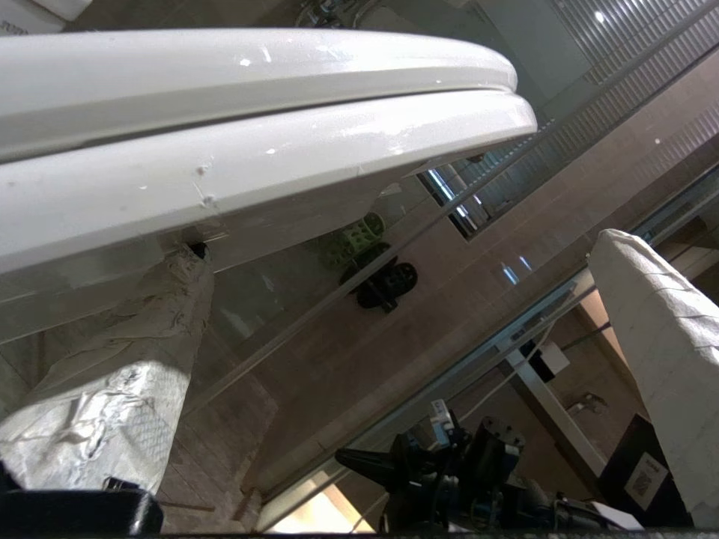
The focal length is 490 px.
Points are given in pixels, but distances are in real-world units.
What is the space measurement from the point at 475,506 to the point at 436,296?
124.3 cm

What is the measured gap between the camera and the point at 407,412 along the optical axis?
128.9 centimetres

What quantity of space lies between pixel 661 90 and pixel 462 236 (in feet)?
2.62

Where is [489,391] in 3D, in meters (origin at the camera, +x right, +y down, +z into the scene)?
(0.339, 0.322, 1.269)

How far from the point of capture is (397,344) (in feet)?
5.85

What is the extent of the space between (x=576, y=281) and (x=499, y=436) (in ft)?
2.38

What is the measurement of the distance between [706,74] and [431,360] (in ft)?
4.21

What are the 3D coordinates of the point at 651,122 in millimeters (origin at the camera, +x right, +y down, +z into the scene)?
(965, -486, 1613)

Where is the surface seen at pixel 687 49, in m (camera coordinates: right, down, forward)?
(1.057, -0.710, 1.571)

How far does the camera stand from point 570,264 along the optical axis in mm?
1196

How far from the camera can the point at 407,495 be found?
55.7 centimetres

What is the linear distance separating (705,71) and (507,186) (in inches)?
27.29

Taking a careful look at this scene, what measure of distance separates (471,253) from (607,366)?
1.892 feet

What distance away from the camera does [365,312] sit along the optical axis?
181.4cm

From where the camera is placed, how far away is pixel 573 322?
1490 millimetres

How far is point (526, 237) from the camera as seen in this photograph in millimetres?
1725

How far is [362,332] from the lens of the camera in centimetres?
182.0

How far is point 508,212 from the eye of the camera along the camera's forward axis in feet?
5.71

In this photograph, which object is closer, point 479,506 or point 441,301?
point 479,506

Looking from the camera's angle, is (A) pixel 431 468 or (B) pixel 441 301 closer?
(A) pixel 431 468
